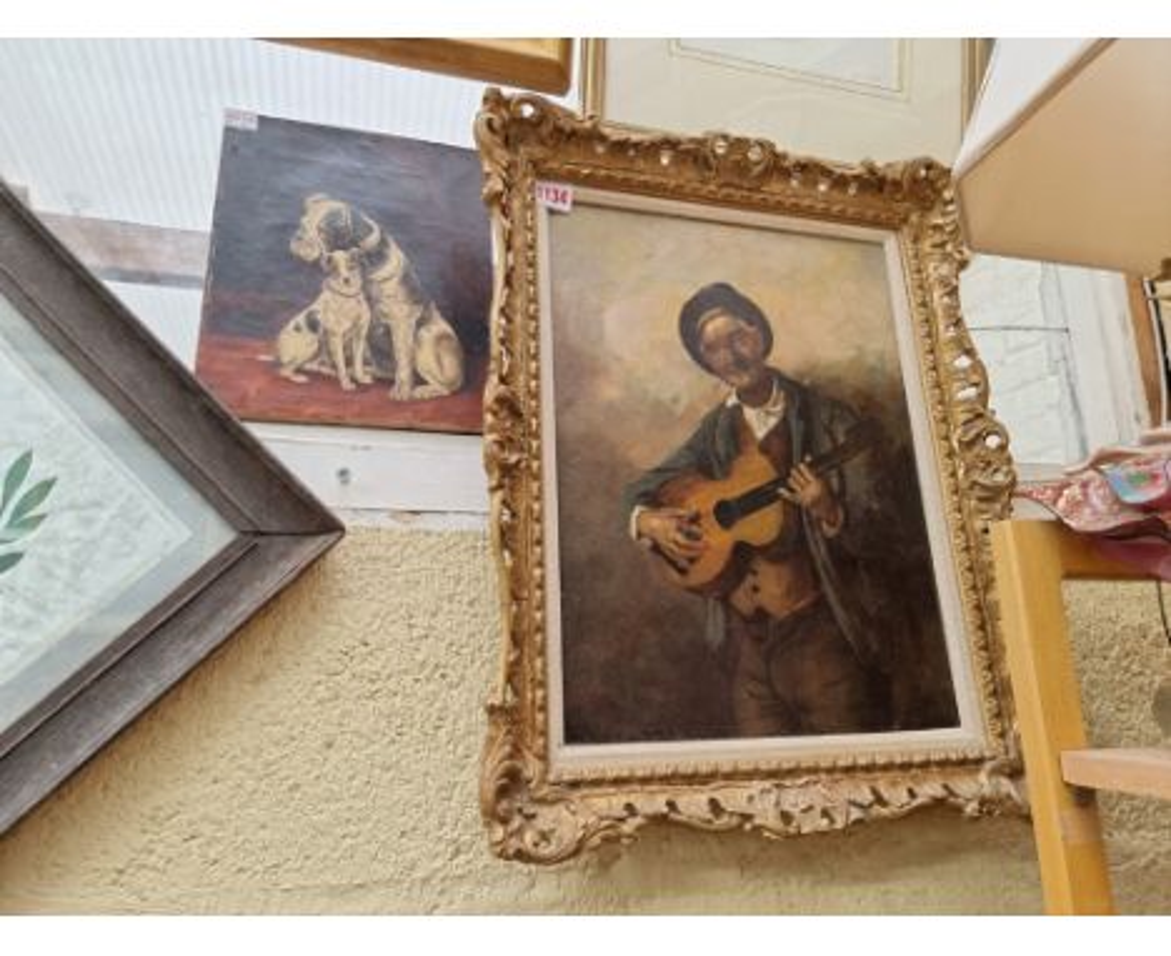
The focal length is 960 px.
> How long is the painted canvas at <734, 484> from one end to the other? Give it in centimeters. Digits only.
59.7
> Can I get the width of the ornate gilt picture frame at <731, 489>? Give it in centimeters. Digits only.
56.2
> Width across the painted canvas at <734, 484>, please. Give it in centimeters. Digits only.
39.8
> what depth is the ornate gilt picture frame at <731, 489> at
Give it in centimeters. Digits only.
104.7
